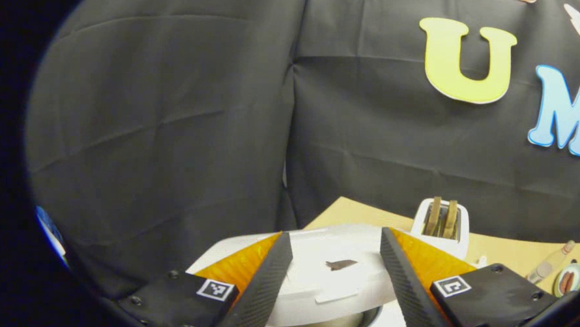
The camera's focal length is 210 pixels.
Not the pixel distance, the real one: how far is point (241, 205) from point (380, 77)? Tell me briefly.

795 millimetres or so.

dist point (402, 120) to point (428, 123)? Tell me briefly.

Around 94 millimetres.

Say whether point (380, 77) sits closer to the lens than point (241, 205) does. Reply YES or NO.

YES

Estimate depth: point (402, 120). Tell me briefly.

Roughly 619 millimetres from the viewpoint.

